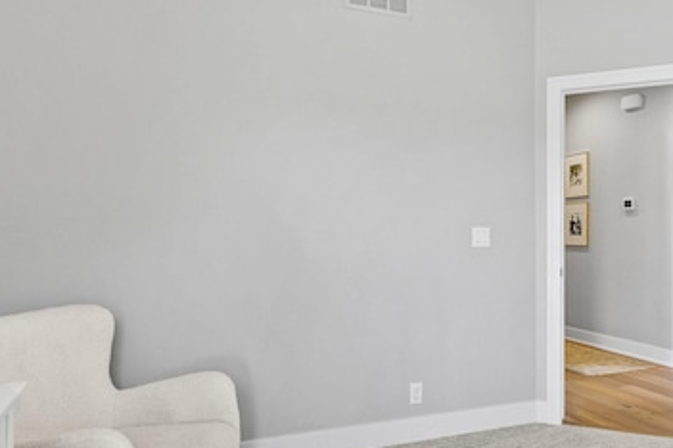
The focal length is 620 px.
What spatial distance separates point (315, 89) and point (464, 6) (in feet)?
3.37

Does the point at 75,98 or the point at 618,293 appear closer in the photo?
the point at 75,98

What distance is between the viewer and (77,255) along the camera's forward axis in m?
2.73

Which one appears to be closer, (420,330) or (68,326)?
(68,326)

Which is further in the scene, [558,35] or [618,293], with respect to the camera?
[618,293]

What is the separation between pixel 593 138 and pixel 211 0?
425 centimetres

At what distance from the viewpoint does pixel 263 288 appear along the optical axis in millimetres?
3023

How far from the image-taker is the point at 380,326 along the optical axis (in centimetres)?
324

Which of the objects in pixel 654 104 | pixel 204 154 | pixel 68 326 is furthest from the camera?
pixel 654 104

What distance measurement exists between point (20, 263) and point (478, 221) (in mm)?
2232

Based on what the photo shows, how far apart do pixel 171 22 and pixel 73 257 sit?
1.12 m

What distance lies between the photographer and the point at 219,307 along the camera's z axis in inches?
116

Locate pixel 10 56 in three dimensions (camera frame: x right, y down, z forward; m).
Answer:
(-1.30, -0.67, 2.67)

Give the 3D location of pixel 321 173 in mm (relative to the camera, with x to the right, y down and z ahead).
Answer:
(-67, -251, 3132)

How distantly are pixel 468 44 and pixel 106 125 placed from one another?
193cm

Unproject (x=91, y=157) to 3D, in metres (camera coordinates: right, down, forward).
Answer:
(-1.03, -0.28, 2.76)

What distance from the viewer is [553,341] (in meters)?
3.51

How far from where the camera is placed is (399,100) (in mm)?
3300

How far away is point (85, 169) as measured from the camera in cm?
275

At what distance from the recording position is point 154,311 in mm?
2834

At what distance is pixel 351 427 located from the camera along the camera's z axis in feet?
10.4

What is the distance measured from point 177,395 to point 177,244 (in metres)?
0.73

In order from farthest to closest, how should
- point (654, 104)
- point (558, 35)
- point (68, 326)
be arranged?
point (654, 104) → point (558, 35) → point (68, 326)
